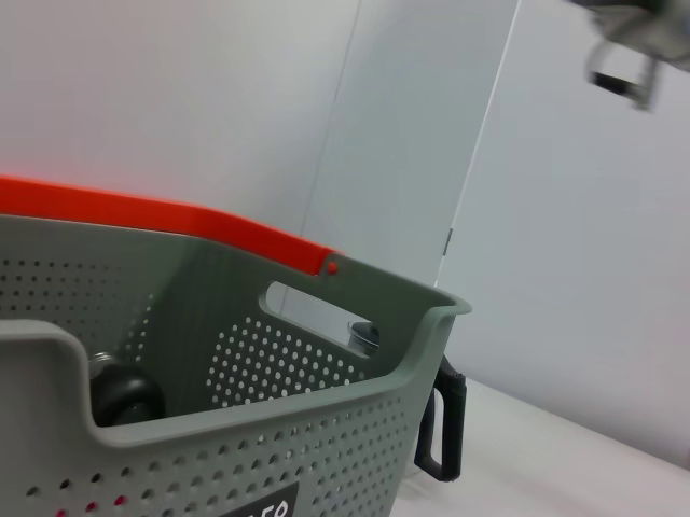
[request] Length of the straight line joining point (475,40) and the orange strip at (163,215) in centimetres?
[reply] My estimate is 55.4 centimeters.
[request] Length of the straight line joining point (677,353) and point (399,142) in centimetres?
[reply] My estimate is 45.0 centimeters.
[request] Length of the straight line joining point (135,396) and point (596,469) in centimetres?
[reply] My estimate is 53.8 centimeters.
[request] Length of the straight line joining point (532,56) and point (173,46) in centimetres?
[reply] My estimate is 63.0 centimeters.
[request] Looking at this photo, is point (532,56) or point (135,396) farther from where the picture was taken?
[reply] The more distant is point (532,56).
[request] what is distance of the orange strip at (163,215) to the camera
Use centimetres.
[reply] Maybe 49.8 centimeters.
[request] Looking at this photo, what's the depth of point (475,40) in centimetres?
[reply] Maybe 87.4 centimeters.
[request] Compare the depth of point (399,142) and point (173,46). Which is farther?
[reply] Probably point (399,142).
